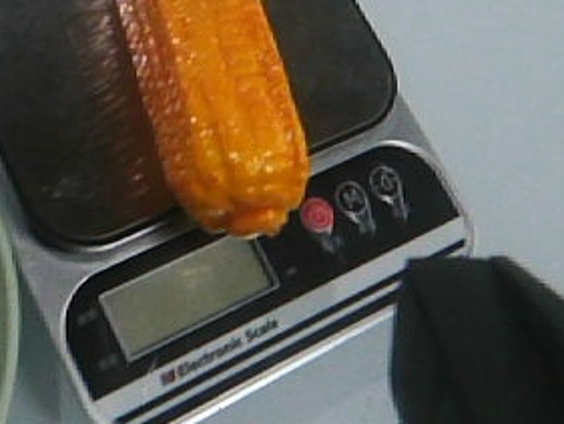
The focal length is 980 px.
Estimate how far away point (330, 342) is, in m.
0.307
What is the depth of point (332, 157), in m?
0.333
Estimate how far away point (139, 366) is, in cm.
28.8
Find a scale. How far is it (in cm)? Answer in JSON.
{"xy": [171, 318], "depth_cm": 29.5}
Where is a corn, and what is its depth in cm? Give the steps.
Pixel: (201, 43)
Opposite edges: (131, 49), (262, 10)
Span in the image = √((262 - 131)² + (49 - 10)²) = 137 px
Physical span ≈ 4.0 cm
Depth = focal length × physical span / span in the image = 980 × 4.0 / 137 = 28.6 cm
